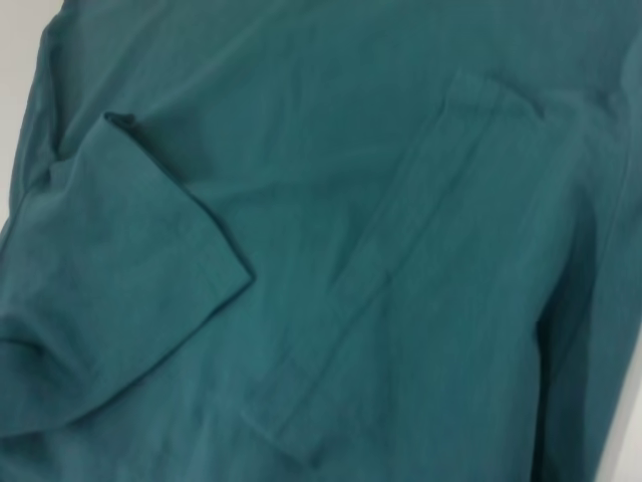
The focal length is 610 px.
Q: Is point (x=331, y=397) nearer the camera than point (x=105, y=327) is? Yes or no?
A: Yes
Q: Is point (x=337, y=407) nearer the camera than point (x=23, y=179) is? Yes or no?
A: Yes
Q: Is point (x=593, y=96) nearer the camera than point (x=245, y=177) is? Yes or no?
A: Yes
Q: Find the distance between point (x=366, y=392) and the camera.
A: Approx. 25.0 centimeters
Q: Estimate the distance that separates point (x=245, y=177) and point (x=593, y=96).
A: Approx. 17.9 centimeters
